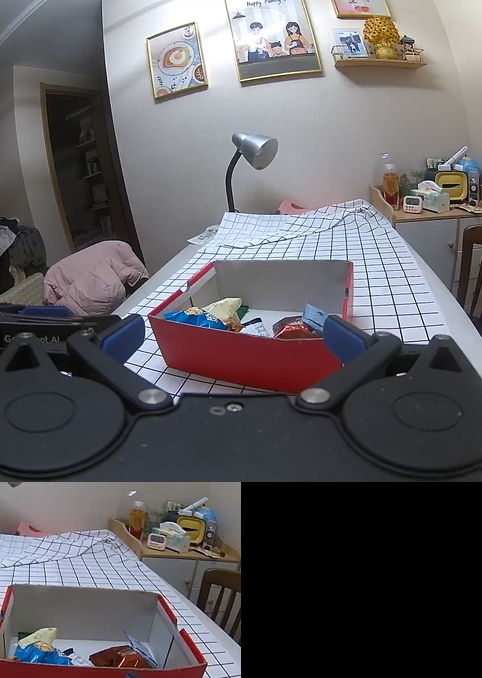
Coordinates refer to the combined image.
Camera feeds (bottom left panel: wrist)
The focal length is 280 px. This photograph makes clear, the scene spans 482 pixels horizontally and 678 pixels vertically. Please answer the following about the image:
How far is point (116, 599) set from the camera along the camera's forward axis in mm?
521

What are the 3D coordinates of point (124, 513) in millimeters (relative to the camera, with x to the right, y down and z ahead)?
(23, -302, 1260)

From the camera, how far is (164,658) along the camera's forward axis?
1.569 ft

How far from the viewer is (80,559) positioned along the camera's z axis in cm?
100.6

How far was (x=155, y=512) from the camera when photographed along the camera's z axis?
1.371 meters

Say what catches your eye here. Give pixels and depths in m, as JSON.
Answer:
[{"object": "cloth", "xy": [39, 547], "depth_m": 1.029}, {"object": "cluttered cabinet", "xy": [177, 544], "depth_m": 1.213}]

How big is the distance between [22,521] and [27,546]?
0.798ft

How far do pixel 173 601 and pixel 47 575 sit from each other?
0.377 m

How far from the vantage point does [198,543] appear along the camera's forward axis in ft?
4.653

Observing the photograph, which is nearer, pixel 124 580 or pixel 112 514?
pixel 124 580

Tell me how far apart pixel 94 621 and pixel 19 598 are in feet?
0.488

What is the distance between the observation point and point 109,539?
114.5 cm

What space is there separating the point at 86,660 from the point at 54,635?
85 mm

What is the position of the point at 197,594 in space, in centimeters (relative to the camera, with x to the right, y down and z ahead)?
(37.2, 6.2, 130.2)

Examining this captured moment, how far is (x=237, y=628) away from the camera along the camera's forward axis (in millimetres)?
1222

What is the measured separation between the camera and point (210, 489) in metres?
1.517

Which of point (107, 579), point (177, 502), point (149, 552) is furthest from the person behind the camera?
point (177, 502)

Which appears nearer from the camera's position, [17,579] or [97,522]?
[17,579]
